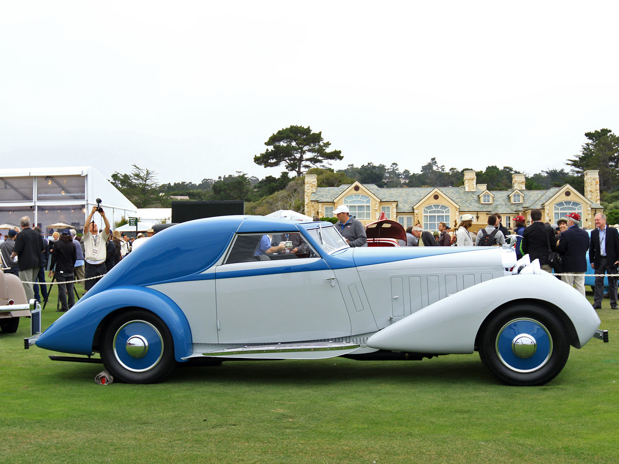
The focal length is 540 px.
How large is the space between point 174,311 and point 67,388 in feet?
4.28

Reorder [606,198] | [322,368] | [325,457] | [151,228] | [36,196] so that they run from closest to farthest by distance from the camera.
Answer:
[325,457], [322,368], [151,228], [36,196], [606,198]

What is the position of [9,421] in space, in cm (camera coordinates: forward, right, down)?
(428, -236, 149)

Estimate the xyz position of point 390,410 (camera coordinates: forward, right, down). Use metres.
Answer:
(4.46, 0.66, 1.46)

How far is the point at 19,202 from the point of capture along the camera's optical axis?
100 ft

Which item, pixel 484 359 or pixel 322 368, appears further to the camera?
pixel 322 368

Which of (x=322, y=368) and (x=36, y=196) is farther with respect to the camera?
(x=36, y=196)

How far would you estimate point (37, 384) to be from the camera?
18.2ft

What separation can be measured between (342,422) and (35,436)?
2.23 m

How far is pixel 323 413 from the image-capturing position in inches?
173

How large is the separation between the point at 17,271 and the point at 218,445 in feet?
35.2

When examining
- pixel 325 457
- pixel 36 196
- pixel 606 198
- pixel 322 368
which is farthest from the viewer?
pixel 606 198

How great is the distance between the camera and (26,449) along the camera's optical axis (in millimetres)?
3670

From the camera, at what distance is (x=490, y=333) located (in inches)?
200

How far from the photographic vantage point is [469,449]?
11.6 feet

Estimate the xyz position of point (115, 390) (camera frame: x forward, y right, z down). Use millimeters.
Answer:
(5287, -1883, 1533)

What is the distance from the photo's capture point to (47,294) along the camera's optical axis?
1316cm

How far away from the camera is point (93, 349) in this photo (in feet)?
18.6

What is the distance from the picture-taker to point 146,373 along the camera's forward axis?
5.49 meters

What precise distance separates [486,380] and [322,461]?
2623mm

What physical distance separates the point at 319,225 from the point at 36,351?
4.48 metres

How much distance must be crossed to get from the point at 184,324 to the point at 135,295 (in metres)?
0.57

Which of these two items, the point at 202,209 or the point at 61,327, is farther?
the point at 202,209
